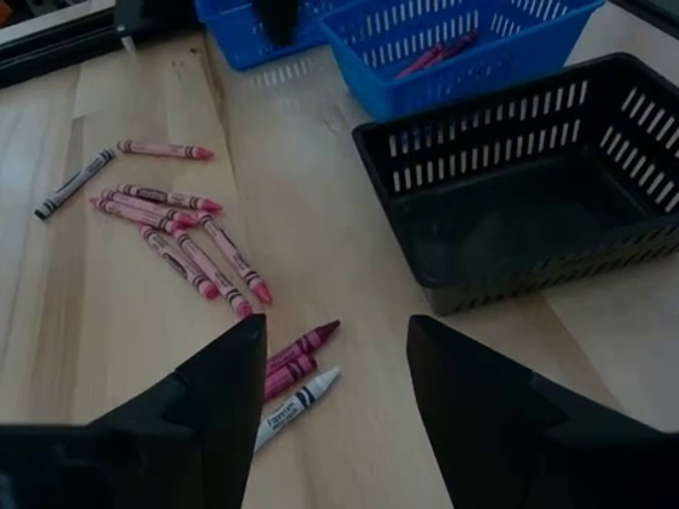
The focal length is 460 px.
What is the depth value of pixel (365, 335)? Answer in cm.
23.5 cm

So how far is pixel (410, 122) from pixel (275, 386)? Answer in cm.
15.7 cm

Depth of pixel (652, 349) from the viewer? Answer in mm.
213 mm

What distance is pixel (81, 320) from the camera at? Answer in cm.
26.5 cm

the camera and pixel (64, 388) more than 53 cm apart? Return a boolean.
false

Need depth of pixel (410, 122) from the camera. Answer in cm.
25.5 cm

